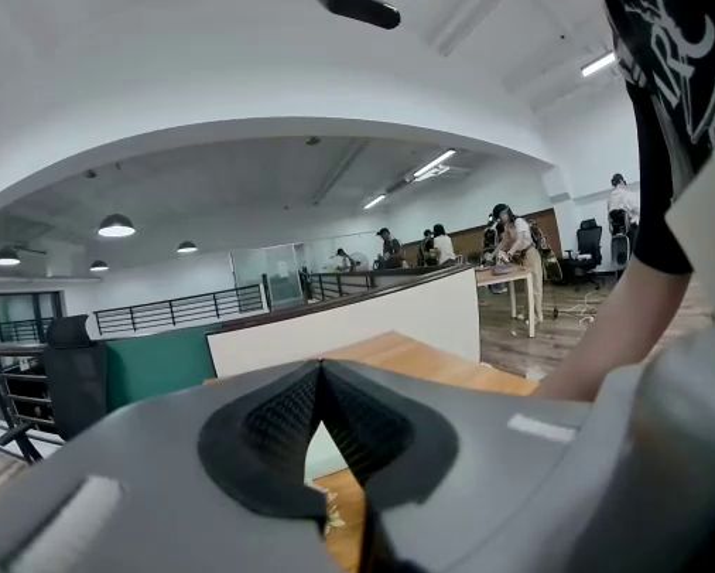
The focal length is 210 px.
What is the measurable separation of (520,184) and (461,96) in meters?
3.369

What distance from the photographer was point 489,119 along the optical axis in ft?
6.523

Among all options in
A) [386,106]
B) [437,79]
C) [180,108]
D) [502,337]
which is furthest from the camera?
[502,337]

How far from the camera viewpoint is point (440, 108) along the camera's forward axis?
1.597 m

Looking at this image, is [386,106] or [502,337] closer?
[386,106]

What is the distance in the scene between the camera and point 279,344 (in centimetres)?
102.5

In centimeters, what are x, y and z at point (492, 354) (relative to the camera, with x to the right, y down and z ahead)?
(147.2, 75.7, 216.8)

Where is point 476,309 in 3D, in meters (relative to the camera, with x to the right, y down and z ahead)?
(0.952, 0.194, 1.639)

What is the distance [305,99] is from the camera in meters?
1.056

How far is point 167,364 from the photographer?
84.8 cm

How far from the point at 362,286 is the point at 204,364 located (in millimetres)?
2816

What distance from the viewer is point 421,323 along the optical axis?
1389 millimetres

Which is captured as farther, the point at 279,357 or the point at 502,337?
the point at 502,337

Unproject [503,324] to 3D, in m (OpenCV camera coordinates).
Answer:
(2.071, 0.574, 2.807)

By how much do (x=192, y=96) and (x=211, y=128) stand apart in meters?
0.258

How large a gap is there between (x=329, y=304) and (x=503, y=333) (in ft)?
8.335

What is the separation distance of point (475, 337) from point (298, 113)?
2071 millimetres

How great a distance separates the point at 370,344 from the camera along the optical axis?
44.82 inches

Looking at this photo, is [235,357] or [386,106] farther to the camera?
[386,106]

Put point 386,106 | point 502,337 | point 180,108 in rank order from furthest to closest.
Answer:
point 502,337 > point 386,106 > point 180,108

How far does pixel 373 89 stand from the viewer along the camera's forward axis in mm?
1281

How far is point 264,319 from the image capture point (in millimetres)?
1007

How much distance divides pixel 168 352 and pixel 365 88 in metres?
2.218
